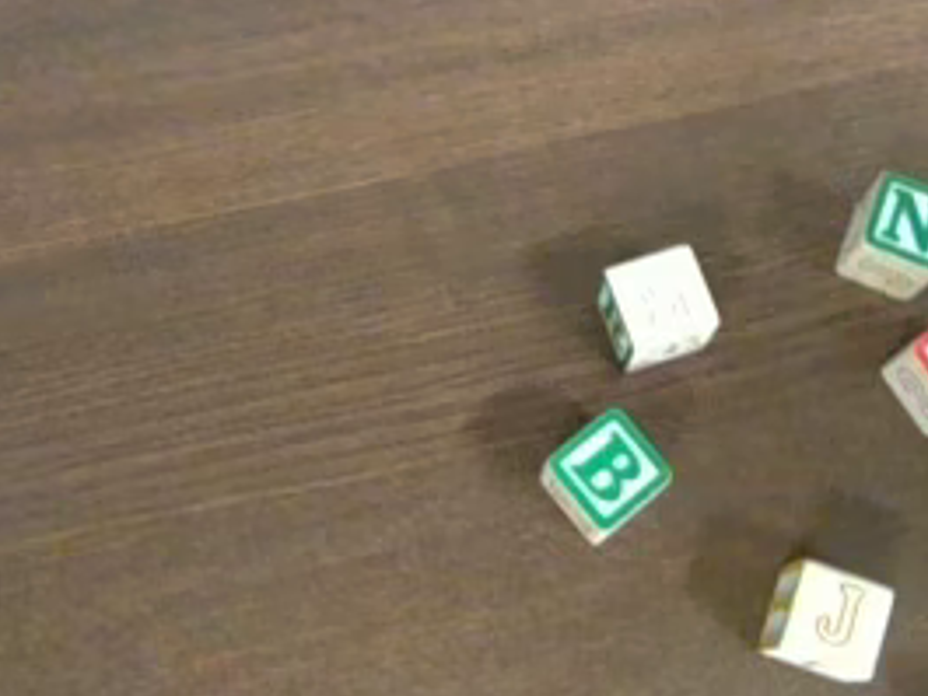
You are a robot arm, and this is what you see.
The width of the pale outlined cube at pixel (x=828, y=606) is 3.6 cm.
